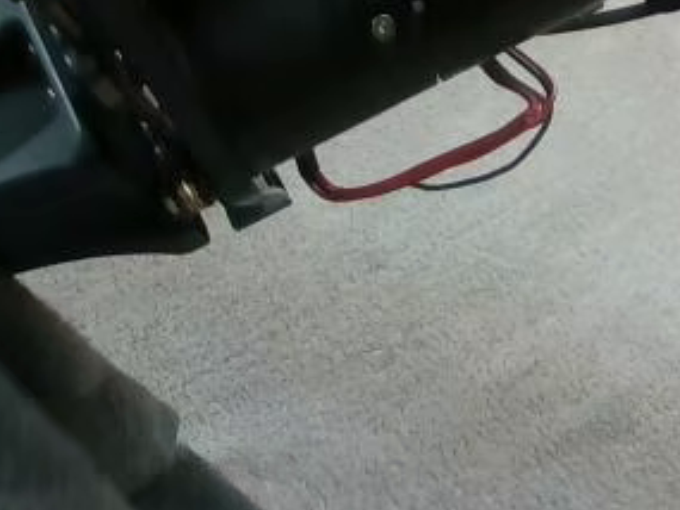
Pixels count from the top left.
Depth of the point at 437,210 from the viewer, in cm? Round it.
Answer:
62
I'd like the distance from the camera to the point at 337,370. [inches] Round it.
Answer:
22
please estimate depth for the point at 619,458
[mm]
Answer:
529
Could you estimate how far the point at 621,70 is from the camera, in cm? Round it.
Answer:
72
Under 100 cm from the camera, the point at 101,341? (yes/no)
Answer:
yes
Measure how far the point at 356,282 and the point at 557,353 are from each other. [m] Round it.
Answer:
0.09
